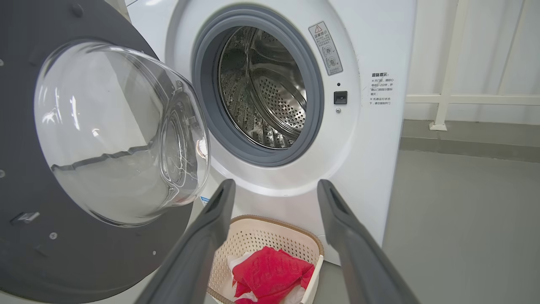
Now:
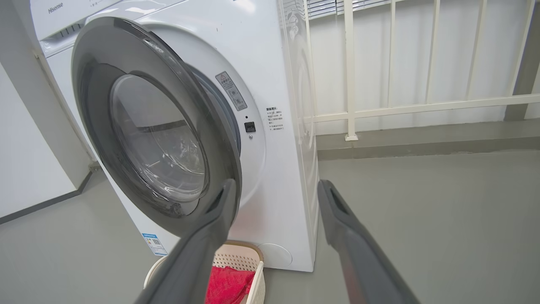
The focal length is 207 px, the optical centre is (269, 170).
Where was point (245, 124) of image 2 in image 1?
[335, 93]
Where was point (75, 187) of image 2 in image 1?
[145, 142]
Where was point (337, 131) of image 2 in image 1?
[419, 117]
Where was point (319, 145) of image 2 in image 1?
hidden
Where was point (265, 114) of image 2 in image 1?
[369, 81]
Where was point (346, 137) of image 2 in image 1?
[432, 126]
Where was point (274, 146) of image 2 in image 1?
[368, 126]
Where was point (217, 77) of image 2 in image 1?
[310, 28]
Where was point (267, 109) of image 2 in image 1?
[373, 75]
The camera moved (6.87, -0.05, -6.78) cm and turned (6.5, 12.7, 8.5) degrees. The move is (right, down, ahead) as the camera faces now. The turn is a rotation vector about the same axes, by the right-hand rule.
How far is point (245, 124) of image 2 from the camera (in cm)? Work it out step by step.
Same point in image 1: (335, 93)
Lens distortion: small
With the camera's turn undone = (335, 93) rotated by (-6.5, -12.7, -8.5) degrees = (276, 116)
Parallax in x = 276 - 245 = 31 px
Pixels from centre = 276 - 269 = 7 px
Depth = (focal length × move right - pixels from centre × move ahead) / parallax = (207 × 6.87 - 7 × (-6.78)) / 31 = (1422.09 - (-47.46)) / 31 = 1469.55 / 31 = 47.4 cm
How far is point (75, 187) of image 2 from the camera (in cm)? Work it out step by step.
Same point in image 1: (145, 142)
Lens distortion: small
With the camera's turn undone = (145, 142) rotated by (-6.5, -12.7, -8.5) degrees = (71, 188)
Parallax in x = 71 - 75 = -4 px, too small to triangulate
Estimated depth ≈ 163.5 cm
